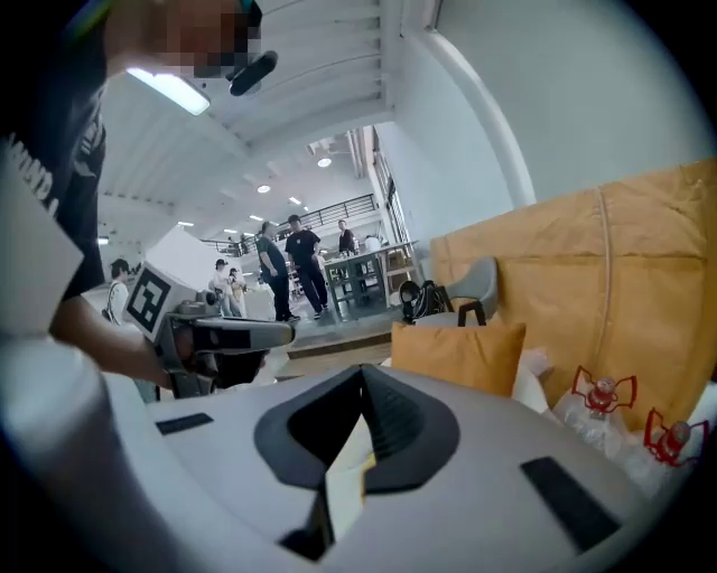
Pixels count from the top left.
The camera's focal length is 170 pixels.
> Is the surface at x=360, y=276 nearer the camera than the surface at x=440, y=163 is? Write 1 for yes and 0 for no.
0
> Is the surface at x=282, y=337 nearer the camera than the surface at x=221, y=330 is? Write 1 for yes and 0 for no.
0
> Is the surface at x=383, y=137 nearer the camera than the surface at x=426, y=217 is? Write 1 for yes and 0 for no.
0
> Based on this photo, what's the distance between the surface at x=221, y=330 and the surface at x=440, y=163?
166.0cm
> Find the depth of the surface at x=503, y=167.
60.0cm
> Estimate the real-world distance between the surface at x=503, y=167 and the surface at x=426, y=217.
131.2cm
